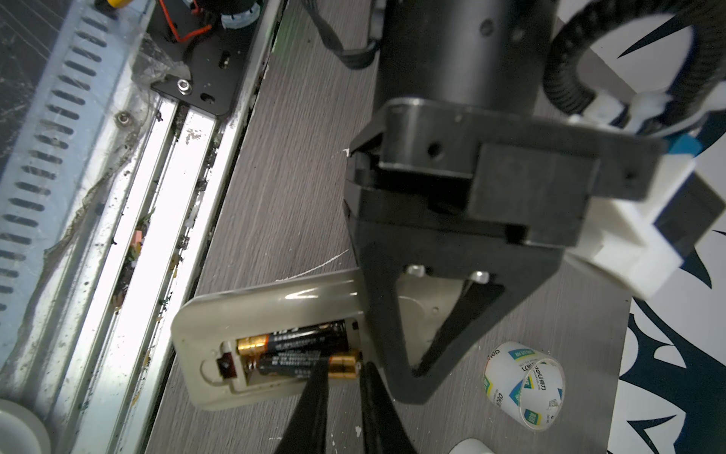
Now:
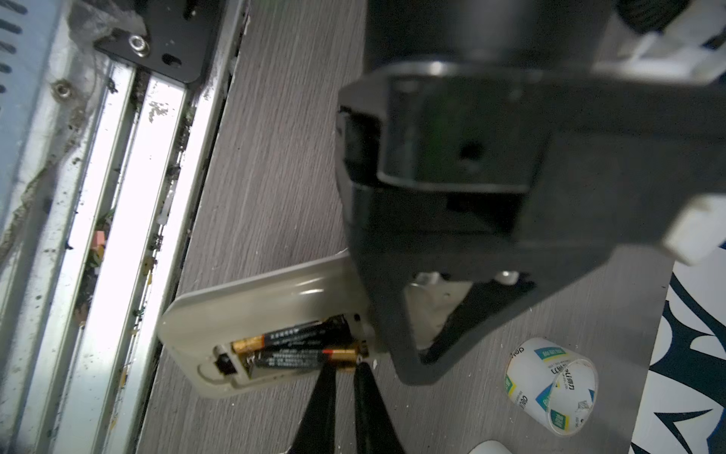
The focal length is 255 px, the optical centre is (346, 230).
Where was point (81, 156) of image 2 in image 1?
[130, 169]
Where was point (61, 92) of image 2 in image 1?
[122, 120]
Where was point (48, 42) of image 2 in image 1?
[115, 82]
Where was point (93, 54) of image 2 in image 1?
[148, 92]
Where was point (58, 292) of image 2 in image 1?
[101, 280]
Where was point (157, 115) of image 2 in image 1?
[192, 139]
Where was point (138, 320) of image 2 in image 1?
[163, 309]
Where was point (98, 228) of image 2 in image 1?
[137, 228]
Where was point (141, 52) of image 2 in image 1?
[185, 92]
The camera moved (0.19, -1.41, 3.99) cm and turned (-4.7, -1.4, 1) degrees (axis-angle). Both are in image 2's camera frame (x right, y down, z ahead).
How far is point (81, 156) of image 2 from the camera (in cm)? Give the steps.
Same point in image 1: (130, 169)
Lens distortion: small
With the camera's turn undone = (130, 169) rotated by (4.7, 1.4, -1) degrees = (135, 152)
Shift in x = 135 - 81 = 54 px
Pixels from centre = 135 - 346 = -211 px
Depth = (focal length × move right - pixels from centre × move ahead) / shift = (255 × 0.19 - (-211) × 3.99) / 54 = (48.45 - (-841.89)) / 54 = 890.34 / 54 = 16.5 cm
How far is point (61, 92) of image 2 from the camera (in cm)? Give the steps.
Same point in image 1: (122, 120)
Lens distortion: small, but non-square pixels can throw off triangulation
Depth by eye ≈ 15.5 cm
